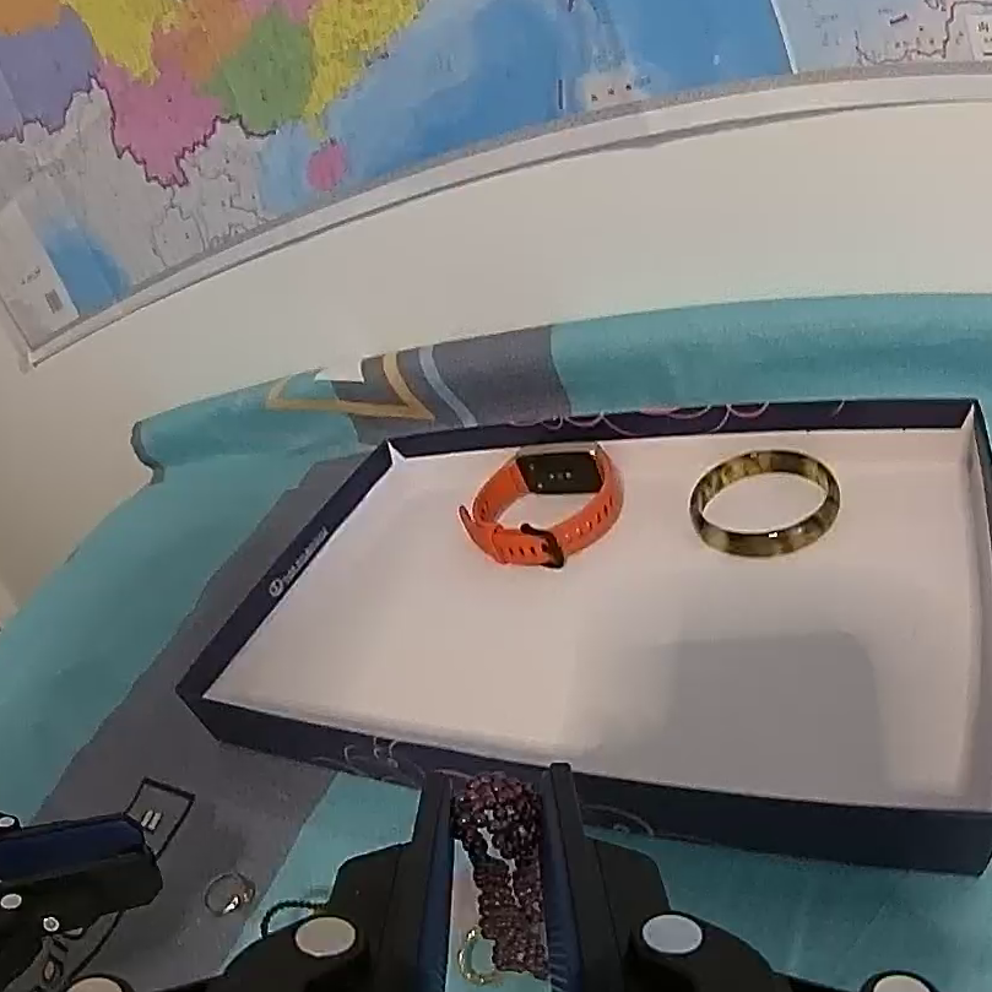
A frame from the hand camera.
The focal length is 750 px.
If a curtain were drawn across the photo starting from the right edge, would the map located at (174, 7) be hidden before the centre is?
no

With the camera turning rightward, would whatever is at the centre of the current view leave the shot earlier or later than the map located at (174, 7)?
later

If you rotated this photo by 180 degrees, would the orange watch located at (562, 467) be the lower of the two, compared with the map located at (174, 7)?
no

